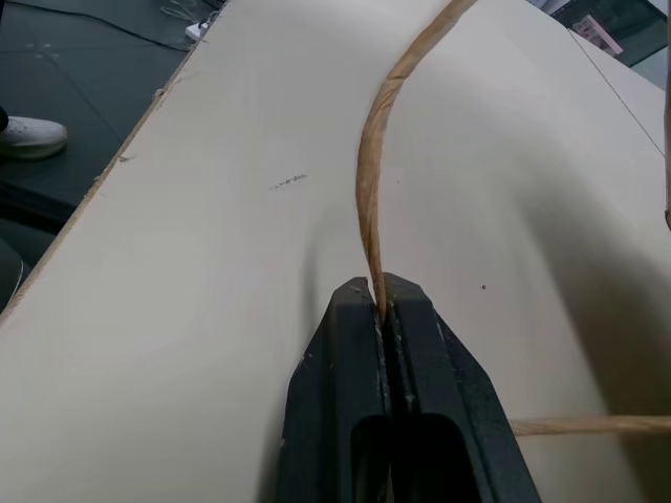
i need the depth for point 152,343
8.6 centimeters.

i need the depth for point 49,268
8.5 centimeters.

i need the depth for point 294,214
12.2 centimeters.

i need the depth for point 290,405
6.5 centimeters.

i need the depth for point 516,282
15.3 centimeters.

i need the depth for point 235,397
8.5 centimeters.

